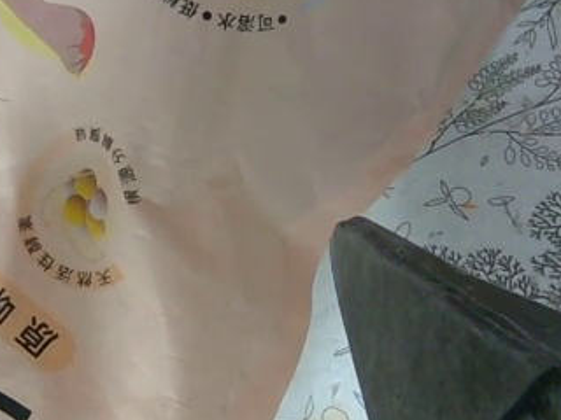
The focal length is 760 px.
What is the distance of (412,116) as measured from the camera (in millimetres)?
185

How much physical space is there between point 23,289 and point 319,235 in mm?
70

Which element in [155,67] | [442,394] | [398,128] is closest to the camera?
[442,394]

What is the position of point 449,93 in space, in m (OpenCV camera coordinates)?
(0.039, -0.028, 0.191)

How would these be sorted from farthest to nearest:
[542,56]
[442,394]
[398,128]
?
[542,56], [398,128], [442,394]

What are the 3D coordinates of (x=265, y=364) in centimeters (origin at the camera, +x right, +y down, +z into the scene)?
(-0.4, 3.5, 18.0)

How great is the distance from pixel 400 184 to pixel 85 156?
10.8 centimetres

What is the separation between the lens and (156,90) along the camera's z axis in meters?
0.164

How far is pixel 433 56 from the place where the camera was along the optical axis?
0.600 ft

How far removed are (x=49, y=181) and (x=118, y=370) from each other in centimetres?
4.5

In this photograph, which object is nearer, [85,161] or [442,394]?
[442,394]

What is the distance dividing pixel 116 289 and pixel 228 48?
59 millimetres

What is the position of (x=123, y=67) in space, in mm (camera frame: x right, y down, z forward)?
(-35, -32, 164)

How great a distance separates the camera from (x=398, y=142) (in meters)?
0.187

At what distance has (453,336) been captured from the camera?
10.4 centimetres

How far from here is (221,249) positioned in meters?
0.172

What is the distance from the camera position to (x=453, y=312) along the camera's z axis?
10.3 centimetres

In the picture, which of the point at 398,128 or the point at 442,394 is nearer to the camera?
the point at 442,394

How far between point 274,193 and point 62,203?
48mm

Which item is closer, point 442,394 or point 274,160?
point 442,394

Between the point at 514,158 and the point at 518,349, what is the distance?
0.482 ft

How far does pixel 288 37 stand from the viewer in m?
0.169

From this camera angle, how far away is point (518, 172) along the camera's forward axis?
0.750 ft
